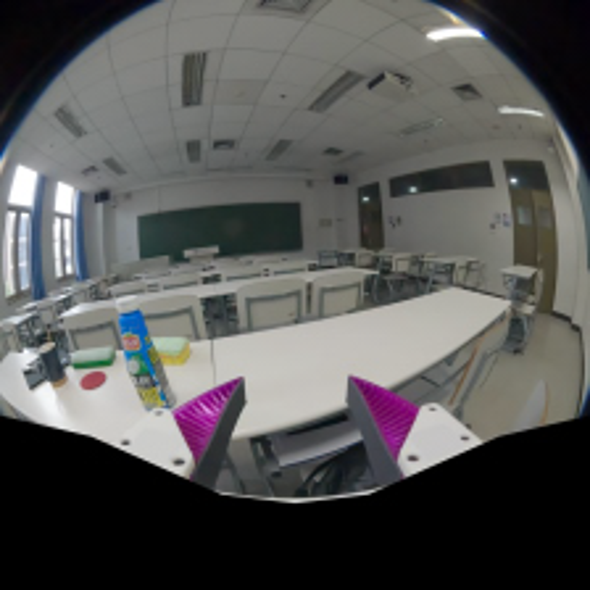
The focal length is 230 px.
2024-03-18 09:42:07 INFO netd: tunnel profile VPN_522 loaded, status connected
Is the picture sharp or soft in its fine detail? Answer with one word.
Soft
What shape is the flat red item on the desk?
It is round, like a disc.
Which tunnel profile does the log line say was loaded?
VPN_522
dist the dark chalkboard at (219, 230) to the long white table at (330, 364)? [metres]
6.25 m.
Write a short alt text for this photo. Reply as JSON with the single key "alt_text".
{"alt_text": "Fisheye view of an empty classroom, with a purple-padded gripper in front of a long white desk holding a few items"}
